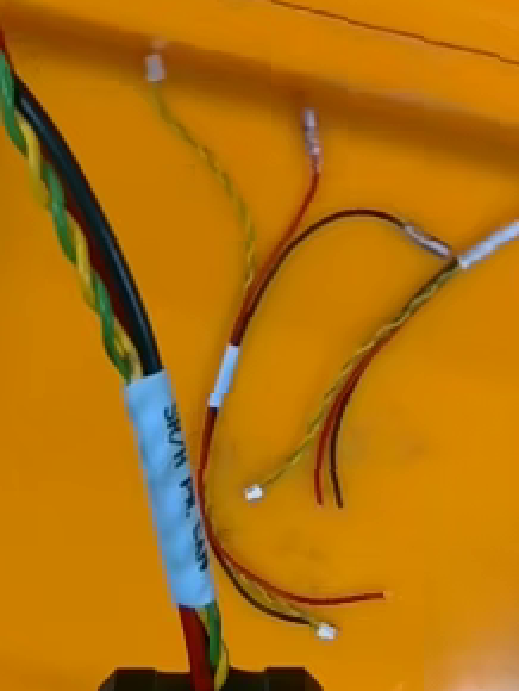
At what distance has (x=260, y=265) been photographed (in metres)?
0.32

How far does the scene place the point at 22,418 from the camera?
0.33m

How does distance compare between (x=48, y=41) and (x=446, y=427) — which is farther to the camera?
(x=446, y=427)

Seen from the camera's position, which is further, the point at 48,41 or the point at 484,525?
the point at 484,525

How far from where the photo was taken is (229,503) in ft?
1.12

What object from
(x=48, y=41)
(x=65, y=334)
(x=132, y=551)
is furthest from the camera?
(x=132, y=551)

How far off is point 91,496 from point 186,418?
45mm

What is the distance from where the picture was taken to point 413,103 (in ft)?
0.80

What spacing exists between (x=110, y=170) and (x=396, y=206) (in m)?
0.10

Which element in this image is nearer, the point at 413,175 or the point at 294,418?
the point at 413,175

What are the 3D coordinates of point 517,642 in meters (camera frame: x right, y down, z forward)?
(0.093, 0.106, 0.358)

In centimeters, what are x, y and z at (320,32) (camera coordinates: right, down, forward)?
(1.6, -8.0, 23.5)

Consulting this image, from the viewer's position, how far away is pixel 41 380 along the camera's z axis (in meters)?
0.33

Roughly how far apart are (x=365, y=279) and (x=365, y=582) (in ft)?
0.36

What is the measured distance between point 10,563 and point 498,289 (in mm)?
198

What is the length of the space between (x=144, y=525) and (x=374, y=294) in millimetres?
116

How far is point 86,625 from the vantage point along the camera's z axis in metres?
0.35

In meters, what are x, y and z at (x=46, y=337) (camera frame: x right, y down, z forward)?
(-0.073, -0.003, 0.322)

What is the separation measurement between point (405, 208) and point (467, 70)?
0.08 metres

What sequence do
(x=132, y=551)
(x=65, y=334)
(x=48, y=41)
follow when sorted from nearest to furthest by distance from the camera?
(x=48, y=41), (x=65, y=334), (x=132, y=551)

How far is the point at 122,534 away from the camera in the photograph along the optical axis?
0.34 meters

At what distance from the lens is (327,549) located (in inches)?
13.62

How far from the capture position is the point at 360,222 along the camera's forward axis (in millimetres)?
313
